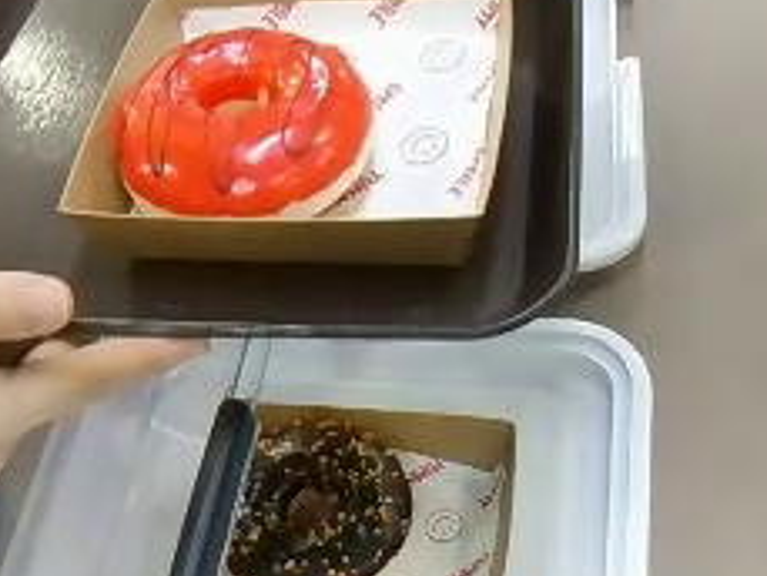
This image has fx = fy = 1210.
(1) After mirroring the image left-to-right, which would appear higher, the chocolate donut seen at column 329, row 510 or the red-glazed donut seen at column 249, row 125?
Solution: the red-glazed donut
(2) A horizontal line sweeps up the photo from the bottom edge. Which of the chocolate donut seen at column 329, row 510 or the red-glazed donut seen at column 249, row 125 does it touch first?
Solution: the chocolate donut
